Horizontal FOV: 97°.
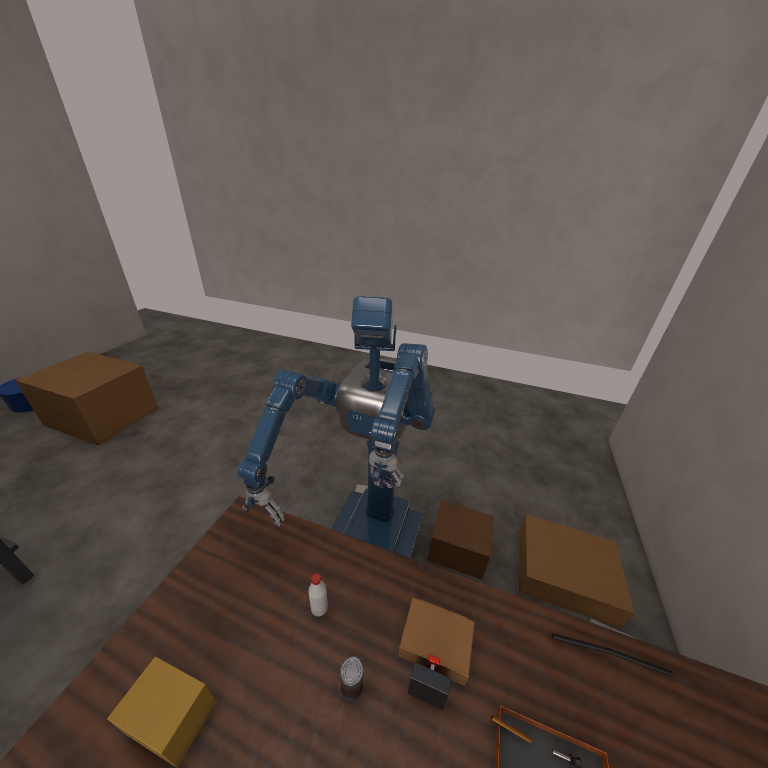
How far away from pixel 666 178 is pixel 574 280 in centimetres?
124.6

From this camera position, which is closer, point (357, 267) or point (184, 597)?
point (184, 597)

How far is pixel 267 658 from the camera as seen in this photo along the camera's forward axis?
108.3 cm

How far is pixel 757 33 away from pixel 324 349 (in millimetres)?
5123

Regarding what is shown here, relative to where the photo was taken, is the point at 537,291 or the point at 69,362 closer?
the point at 69,362

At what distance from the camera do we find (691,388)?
2200 millimetres

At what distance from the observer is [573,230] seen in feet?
13.135

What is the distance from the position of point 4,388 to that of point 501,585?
4691 millimetres

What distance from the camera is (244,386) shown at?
3.833m

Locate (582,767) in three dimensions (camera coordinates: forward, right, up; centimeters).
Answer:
(90.6, 53.6, -103.6)

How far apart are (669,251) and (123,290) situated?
22.050 feet

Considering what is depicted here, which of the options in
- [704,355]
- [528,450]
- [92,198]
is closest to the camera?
[704,355]

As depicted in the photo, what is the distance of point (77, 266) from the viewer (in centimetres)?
390.1

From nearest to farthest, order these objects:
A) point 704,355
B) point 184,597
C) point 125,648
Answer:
point 125,648, point 184,597, point 704,355

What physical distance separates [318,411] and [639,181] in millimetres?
4220

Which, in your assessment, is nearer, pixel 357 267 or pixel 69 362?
pixel 69 362

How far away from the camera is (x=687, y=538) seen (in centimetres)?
193.5

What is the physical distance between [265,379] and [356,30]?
4.078 m

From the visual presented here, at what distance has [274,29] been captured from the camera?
4.018 meters

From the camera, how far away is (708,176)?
3.409 meters

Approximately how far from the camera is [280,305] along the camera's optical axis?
5.957m

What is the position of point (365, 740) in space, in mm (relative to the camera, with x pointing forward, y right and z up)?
(936, -52, -995)

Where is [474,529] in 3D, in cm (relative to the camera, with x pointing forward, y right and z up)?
(211.3, 57.0, -91.7)
